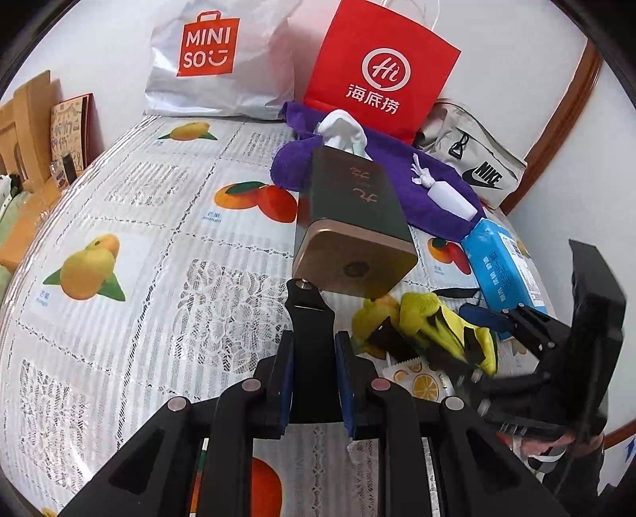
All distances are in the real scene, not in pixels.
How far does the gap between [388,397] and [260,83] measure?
388 millimetres

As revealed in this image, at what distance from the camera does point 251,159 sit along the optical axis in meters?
0.263

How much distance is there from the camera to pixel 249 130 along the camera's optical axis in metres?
0.306

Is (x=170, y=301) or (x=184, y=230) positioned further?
(x=184, y=230)

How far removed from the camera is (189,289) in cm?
15.5

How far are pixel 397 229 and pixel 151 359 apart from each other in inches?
7.28

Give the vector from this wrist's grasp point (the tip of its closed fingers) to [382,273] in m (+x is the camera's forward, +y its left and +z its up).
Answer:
(0.043, -0.050, 0.037)

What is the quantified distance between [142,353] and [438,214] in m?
0.329

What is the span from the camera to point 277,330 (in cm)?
16.0

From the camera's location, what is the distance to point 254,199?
0.740ft

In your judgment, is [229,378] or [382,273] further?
[382,273]

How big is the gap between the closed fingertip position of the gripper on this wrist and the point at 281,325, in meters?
0.040

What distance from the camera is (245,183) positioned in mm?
235

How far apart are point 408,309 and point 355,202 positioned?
8.9cm

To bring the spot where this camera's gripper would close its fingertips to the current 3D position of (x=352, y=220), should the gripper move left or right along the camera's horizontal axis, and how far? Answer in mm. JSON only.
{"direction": "right", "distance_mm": 25}

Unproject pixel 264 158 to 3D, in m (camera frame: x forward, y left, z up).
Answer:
(0.271, 0.061, 0.144)

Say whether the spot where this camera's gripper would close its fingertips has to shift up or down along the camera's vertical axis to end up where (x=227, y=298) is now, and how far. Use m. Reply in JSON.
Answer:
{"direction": "up", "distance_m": 0.019}

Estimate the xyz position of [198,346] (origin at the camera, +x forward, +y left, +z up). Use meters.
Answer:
(0.136, 0.072, -0.044)

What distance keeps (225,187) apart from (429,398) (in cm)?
26.1

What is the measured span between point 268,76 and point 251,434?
39.3 centimetres

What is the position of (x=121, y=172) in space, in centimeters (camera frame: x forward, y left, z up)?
(19.2, 21.7, 11.6)

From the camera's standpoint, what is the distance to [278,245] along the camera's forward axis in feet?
0.664

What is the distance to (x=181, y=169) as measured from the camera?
221 millimetres

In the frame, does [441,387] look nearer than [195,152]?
Yes

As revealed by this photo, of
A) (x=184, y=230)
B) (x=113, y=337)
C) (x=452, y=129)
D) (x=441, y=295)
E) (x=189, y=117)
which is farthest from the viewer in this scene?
(x=452, y=129)

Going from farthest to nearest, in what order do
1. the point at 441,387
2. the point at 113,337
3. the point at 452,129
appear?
1. the point at 452,129
2. the point at 441,387
3. the point at 113,337

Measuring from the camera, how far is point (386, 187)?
196 mm
